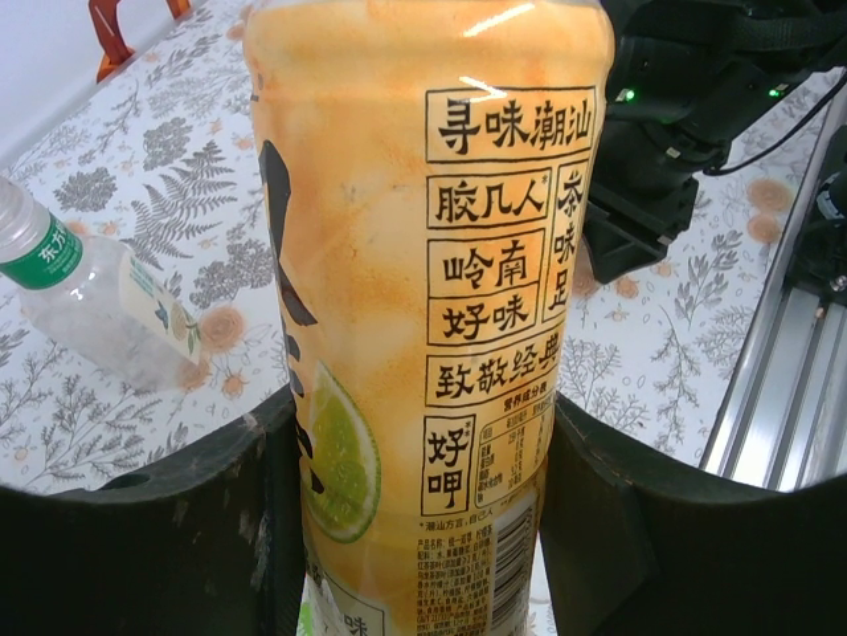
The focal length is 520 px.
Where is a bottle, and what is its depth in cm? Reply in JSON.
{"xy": [89, 297], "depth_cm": 29.9}
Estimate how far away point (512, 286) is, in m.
0.076
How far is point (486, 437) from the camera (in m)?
0.085
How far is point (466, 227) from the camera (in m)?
0.070
